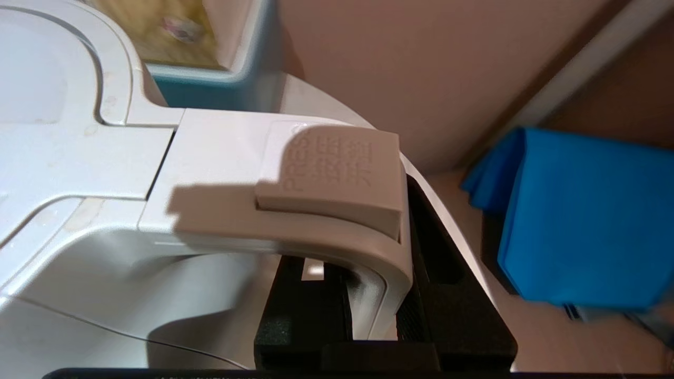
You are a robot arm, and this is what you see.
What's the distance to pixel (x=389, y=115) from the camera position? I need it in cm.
51.6 centimetres.

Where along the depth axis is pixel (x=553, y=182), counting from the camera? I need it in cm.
45.1 centimetres.

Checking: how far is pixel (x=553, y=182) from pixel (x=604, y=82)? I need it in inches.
5.7 inches.

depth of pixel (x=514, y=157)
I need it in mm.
468 millimetres.

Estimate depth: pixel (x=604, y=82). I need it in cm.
43.9 centimetres.

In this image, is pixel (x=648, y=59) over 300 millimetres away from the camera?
Yes.

